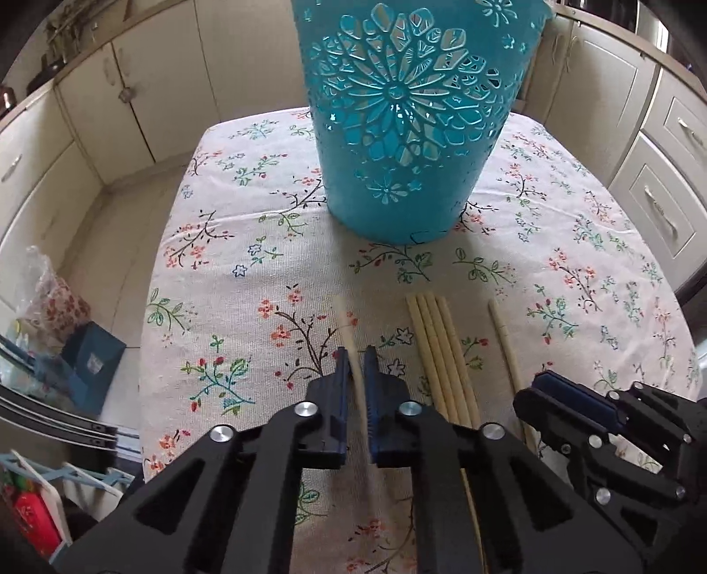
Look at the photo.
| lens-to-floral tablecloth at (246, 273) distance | 15.7 centimeters |
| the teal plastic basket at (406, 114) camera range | 9.2 centimeters |
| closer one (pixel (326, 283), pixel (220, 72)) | pixel (326, 283) |
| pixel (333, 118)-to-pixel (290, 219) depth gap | 7.2 centimeters |
